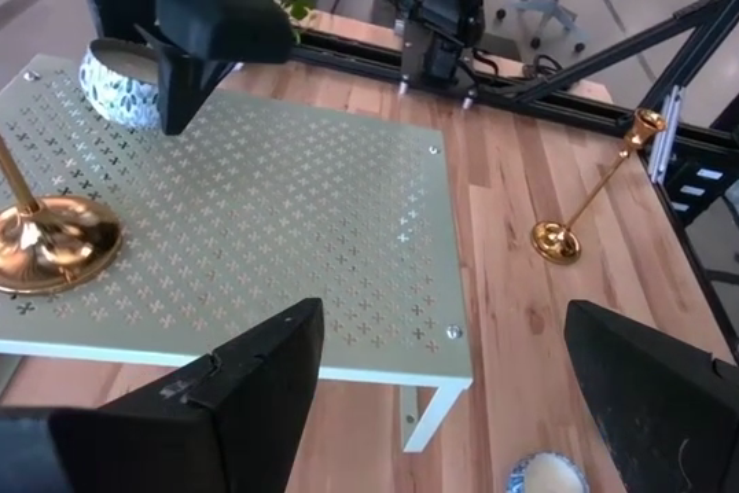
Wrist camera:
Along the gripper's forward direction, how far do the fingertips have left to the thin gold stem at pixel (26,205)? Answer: 11.5 cm
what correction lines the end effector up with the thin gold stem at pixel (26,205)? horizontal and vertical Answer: left 19.8 cm, up 0.3 cm
